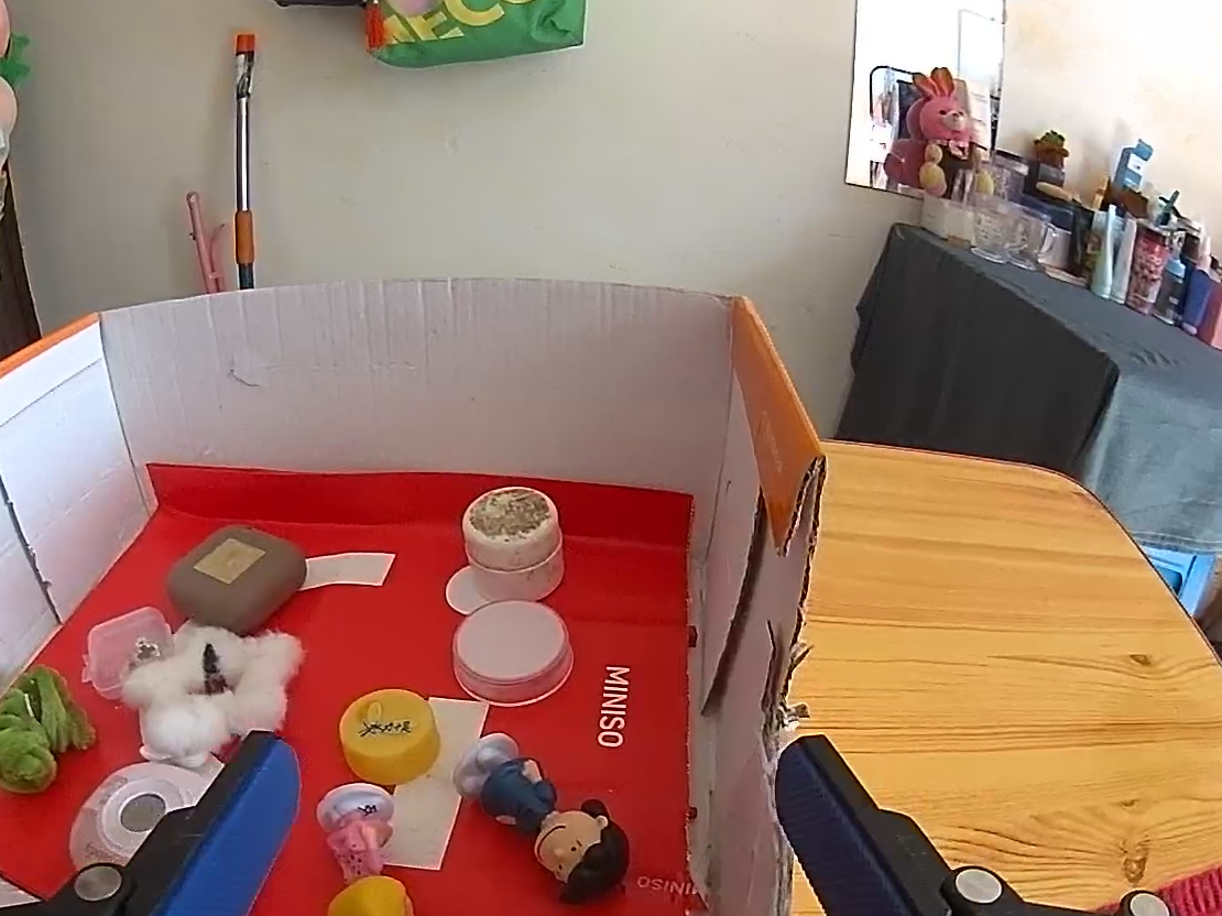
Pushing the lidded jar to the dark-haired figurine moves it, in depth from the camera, closer
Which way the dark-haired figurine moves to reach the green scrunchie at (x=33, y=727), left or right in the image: left.
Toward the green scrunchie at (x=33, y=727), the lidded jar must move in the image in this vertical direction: down.
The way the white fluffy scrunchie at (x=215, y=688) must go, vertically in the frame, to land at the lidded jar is up.
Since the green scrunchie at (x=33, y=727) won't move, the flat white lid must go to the left in the image to meet it.
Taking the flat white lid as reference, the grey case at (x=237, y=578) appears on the left side in the photo.
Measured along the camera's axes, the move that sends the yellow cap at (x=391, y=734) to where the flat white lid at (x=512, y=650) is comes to 3cm right, 2cm up and 3cm forward.
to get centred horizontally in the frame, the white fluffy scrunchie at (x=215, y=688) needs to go right.
